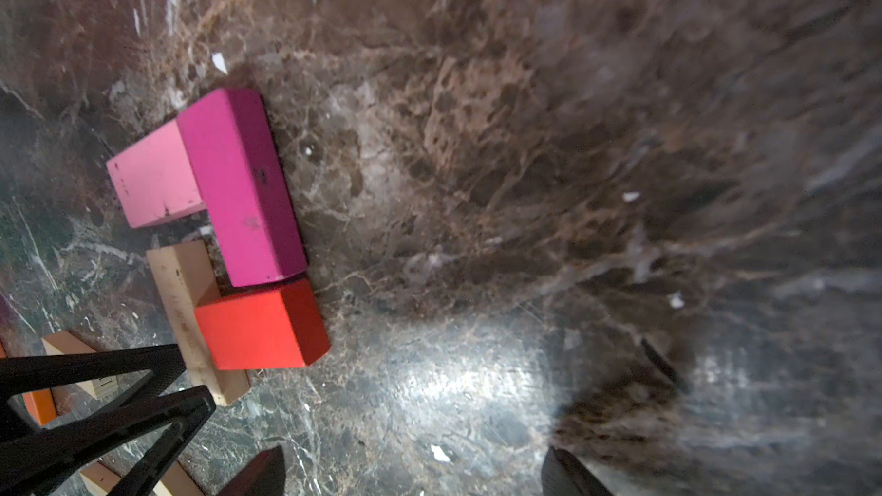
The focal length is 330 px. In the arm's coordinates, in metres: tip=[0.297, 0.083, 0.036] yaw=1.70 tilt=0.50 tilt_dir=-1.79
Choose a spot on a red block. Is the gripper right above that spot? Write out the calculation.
Red block: at (261, 326)
Where the gripper would land: (445, 409)
Error right in the picture ≈ -0.070 m
Error up in the picture ≈ 0.021 m
Picture right, in the arm's axes = (cos(yaw), sin(yaw)) = (cos(1.70), sin(1.70)) = (-0.129, 0.992)
Picture up, in the arm's axes = (-sin(yaw), cos(yaw)) = (-0.992, -0.129)
Move = error right × picture right + error up × picture up = -0.070 × (-0.129, 0.992) + 0.021 × (-0.992, -0.129) = (-0.012, -0.072) m
Target = tip + move = (0.297, 0.083) + (-0.012, -0.072) = (0.285, 0.011) m
Length of the move = √((-0.012)² + (-0.072)²) = 0.073 m
Lined up (within 0.02 m)? 0.073 ≥ 0.02, so no
